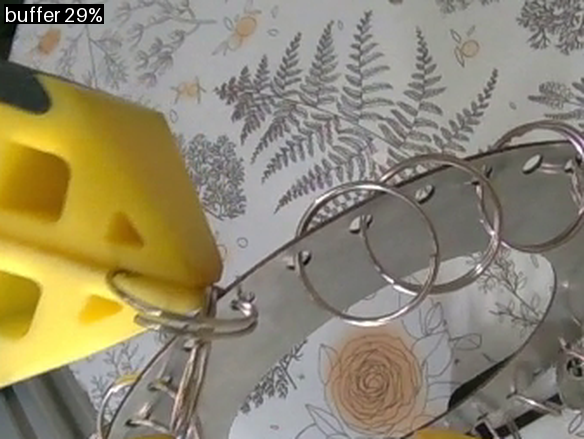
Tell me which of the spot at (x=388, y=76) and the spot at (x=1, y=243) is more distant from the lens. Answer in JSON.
{"result": "spot at (x=388, y=76)"}
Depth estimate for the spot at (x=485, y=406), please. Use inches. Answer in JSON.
{"result_in": 8.6}
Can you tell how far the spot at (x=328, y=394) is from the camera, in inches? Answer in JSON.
{"result_in": 10.6}
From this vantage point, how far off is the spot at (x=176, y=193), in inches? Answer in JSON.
{"result_in": 4.4}
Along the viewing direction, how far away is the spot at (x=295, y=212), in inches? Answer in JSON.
{"result_in": 11.9}
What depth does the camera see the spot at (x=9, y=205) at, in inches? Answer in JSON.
{"result_in": 4.0}
